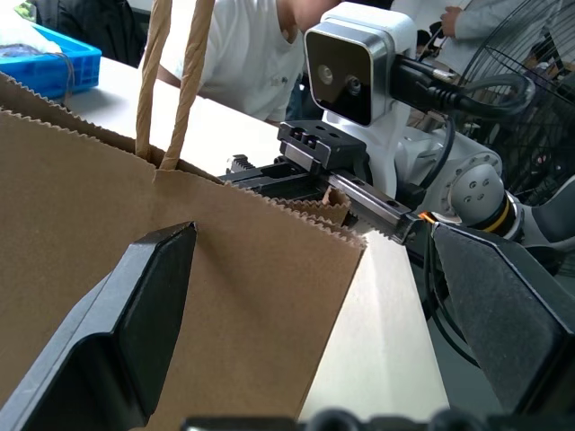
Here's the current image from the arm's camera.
<question>how far between the surface at x=57, y=260 and the surface at x=485, y=248
Reply in plain English.</question>
<answer>As the crow flies, the surface at x=57, y=260 to the surface at x=485, y=248 is 0.116 meters.</answer>
<question>Would you say the surface at x=485, y=248 lies more than 0.03 meters from where the camera is? (yes/no)</question>
<answer>yes</answer>
<question>Camera-wise, the surface at x=543, y=321 or the surface at x=180, y=312, which is closer? Reply in plain English.</question>
<answer>The nearer to the camera, of the surface at x=543, y=321 and the surface at x=180, y=312, is the surface at x=543, y=321.</answer>
<question>So how far away from us is the surface at x=100, y=243 in this picture? Reply in plain English.</question>
<answer>Relative to the camera, the surface at x=100, y=243 sits at a depth of 0.103 meters.</answer>
<question>Q: distance between the surface at x=100, y=243 and the surface at x=543, y=321? Reply in plain English.</question>
<answer>The distance separating the surface at x=100, y=243 and the surface at x=543, y=321 is roughly 0.109 meters.</answer>
<question>How far away does the surface at x=57, y=260 sit from the point where this was shot? Reply in plain English.</question>
<answer>The z-distance from the camera to the surface at x=57, y=260 is 0.104 meters.</answer>
<question>How far does the surface at x=237, y=86 lie from the point of view of this shot? Reply in plain English.</question>
<answer>Relative to the camera, the surface at x=237, y=86 sits at a depth of 0.911 meters.</answer>
